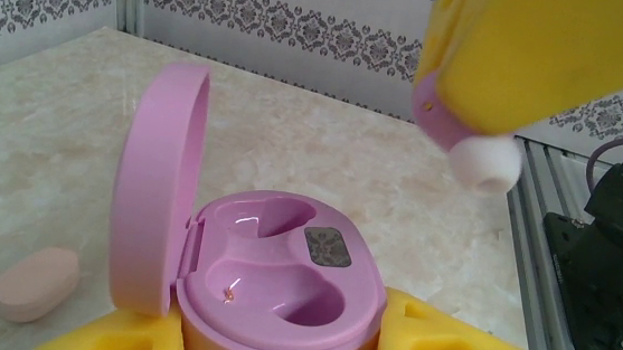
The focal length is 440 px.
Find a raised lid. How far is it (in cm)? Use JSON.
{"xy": [156, 187], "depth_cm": 6.0}
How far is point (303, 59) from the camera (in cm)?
78.1
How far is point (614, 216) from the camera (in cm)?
38.3
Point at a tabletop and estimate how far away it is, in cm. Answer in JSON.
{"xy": [27, 131], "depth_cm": 50.1}
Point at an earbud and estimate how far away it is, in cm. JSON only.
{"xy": [482, 162], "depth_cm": 7.9}
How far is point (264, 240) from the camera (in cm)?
9.5
